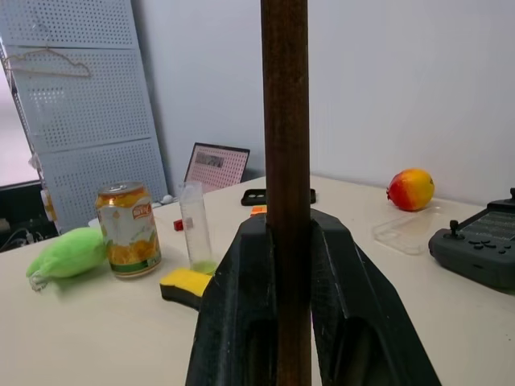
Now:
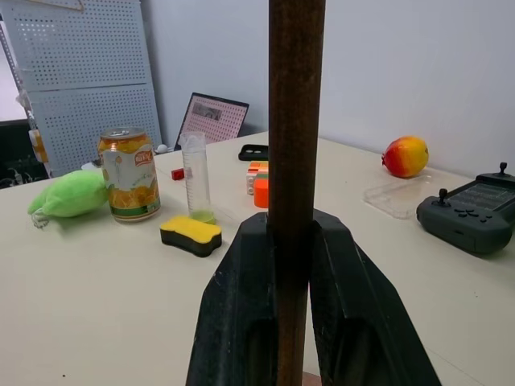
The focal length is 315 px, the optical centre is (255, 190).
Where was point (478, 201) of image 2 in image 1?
[493, 231]
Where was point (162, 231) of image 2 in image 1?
[162, 286]
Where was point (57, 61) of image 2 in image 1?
[66, 124]
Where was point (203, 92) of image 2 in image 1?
[206, 141]
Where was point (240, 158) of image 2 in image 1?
[242, 204]
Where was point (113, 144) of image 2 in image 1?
[111, 199]
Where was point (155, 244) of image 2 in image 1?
[156, 301]
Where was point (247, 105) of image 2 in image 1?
[248, 151]
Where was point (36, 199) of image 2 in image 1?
[35, 261]
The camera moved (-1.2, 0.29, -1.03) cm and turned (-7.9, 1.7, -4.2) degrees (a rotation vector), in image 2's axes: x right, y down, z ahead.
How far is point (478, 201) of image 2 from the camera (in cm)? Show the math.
Match in image 1: (493, 231)
Lens distortion: small
Corrected for the turn = (493, 231) rotated by (7.9, -1.7, 4.2) degrees = (474, 203)
Disparity in x = 474 − 478 = -4 px, too small to triangulate
Depth by eye ≈ 39.5 cm
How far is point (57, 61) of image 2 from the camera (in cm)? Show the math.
Match in image 1: (66, 124)
Lens distortion: small
Corrected for the turn = (66, 124) rotated by (7.9, -1.7, 4.2) degrees = (52, 60)
Disparity in x = 52 − 57 = -5 px, too small to triangulate
Depth by eye ≈ 118.3 cm
